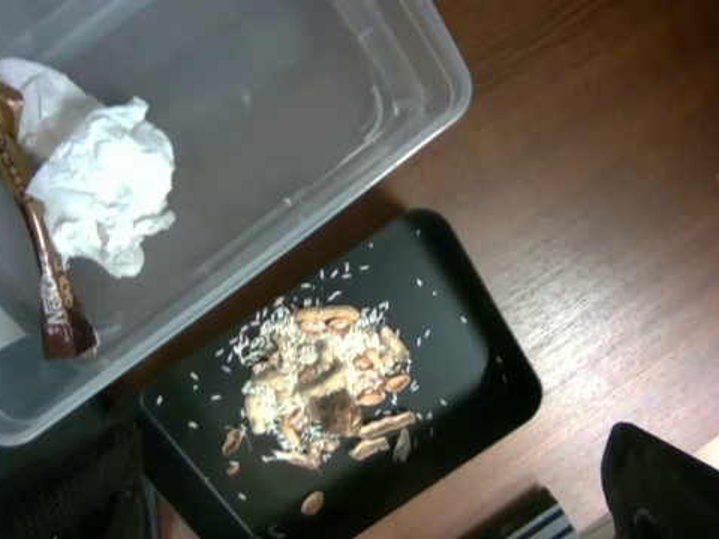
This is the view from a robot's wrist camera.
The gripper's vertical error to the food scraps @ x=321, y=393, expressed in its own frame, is 17.3 cm down.
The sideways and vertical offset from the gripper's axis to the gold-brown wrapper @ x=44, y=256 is 19.6 cm left and 4.3 cm down.
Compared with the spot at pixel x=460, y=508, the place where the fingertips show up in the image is higher.
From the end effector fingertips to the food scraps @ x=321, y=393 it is 29.1 cm.
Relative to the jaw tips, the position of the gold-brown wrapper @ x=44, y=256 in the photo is higher.
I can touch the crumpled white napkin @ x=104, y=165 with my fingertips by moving 15.3 cm left, 0.9 cm up and 20.4 cm forward.
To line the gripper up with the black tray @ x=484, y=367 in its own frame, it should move 9.3 cm right and 16.9 cm down.
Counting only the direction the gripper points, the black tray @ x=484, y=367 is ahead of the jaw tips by 25.8 cm.
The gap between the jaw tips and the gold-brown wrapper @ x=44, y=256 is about 27.8 cm.
